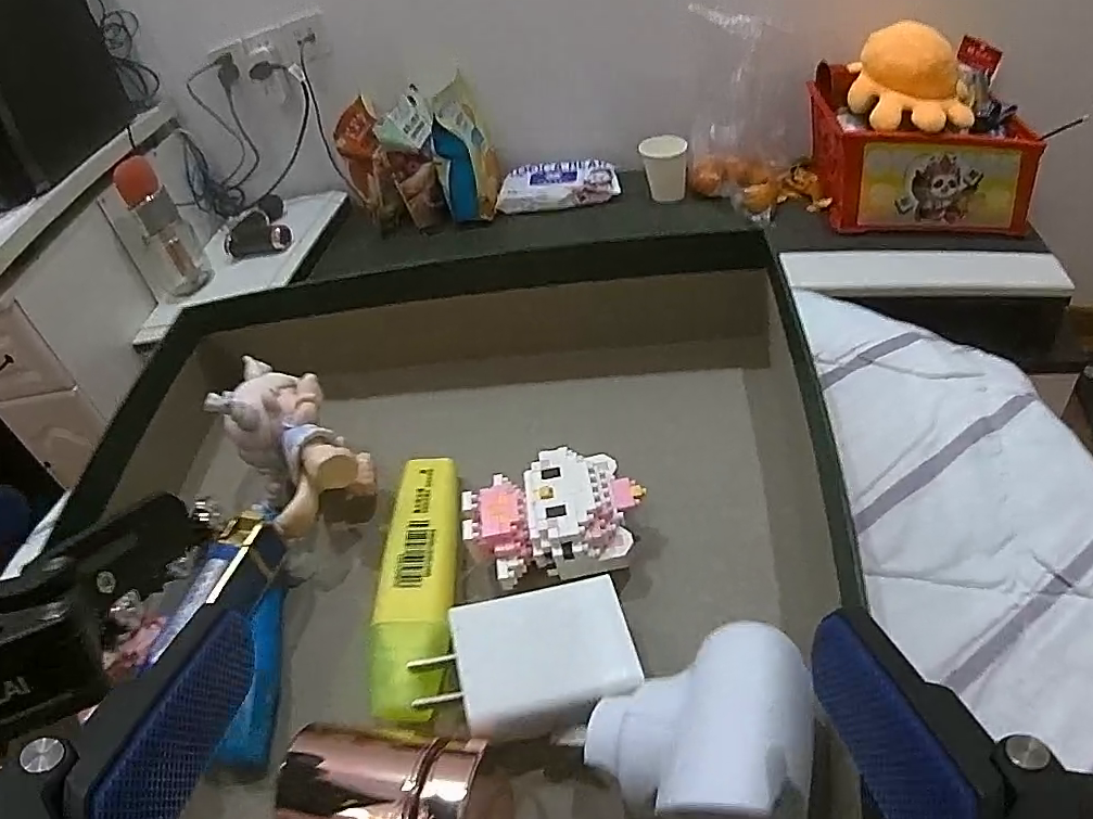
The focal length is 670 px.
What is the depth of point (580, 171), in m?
1.05
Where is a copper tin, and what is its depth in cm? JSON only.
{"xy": [395, 809], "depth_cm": 13.7}
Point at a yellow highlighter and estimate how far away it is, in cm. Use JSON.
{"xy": [417, 581], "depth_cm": 21.5}
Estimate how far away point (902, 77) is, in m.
0.71
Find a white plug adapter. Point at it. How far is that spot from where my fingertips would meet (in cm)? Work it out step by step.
Where the fingertips would meet: pixel (533, 608), depth ≈ 12.9 cm
White plug adapter: pixel (547, 652), depth ≈ 17.8 cm
Ahead = object depth − fingertip depth = 17.8 − 12.9 = 4.9 cm
Right of the fingertips ≈ 0.4 cm
Down from the fingertips ≈ 2.7 cm
Total distance = √(ahead² + right² + down²) = √(4.9² + 0.4² + 2.7²) = 5.6 cm
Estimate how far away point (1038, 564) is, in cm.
18.1
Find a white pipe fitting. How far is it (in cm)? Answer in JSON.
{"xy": [721, 739], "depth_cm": 13.0}
